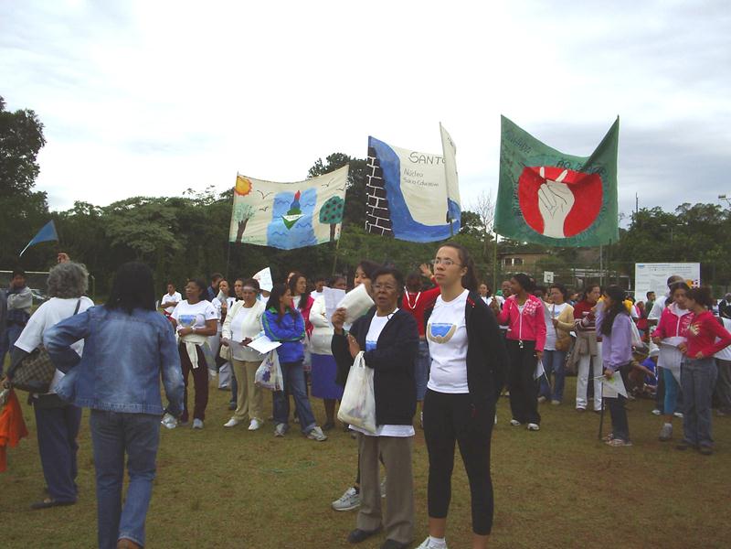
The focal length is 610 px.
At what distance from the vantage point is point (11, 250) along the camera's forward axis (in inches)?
1388

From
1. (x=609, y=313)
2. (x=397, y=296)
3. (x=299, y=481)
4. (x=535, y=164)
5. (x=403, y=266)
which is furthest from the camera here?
(x=403, y=266)

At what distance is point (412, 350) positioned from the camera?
4.15 metres

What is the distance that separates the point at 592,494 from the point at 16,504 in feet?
16.2

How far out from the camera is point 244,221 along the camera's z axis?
43.9 ft

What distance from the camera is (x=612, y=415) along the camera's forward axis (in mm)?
7316

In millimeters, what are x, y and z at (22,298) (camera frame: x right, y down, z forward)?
(-5465, 386, 9703)

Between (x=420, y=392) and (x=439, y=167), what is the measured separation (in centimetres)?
386

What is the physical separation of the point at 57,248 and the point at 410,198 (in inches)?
1304

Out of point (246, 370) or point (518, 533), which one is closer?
point (518, 533)

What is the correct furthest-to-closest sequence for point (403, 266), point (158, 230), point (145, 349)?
1. point (158, 230)
2. point (403, 266)
3. point (145, 349)

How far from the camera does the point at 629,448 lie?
711cm

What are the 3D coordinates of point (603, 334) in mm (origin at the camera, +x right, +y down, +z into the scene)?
(2831, 712, 7246)

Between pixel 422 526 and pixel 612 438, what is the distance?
3.74m

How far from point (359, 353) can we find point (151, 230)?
38.6m

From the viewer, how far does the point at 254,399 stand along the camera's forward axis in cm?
794

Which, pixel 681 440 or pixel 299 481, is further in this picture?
pixel 681 440

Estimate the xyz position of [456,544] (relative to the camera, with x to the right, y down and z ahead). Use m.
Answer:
(0.64, 1.90, 4.30)

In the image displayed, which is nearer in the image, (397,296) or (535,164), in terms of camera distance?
(397,296)

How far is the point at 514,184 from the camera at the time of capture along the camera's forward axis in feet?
30.4

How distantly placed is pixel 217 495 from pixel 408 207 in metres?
6.06

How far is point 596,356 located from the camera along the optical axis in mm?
9516

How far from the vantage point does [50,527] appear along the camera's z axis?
14.9 ft
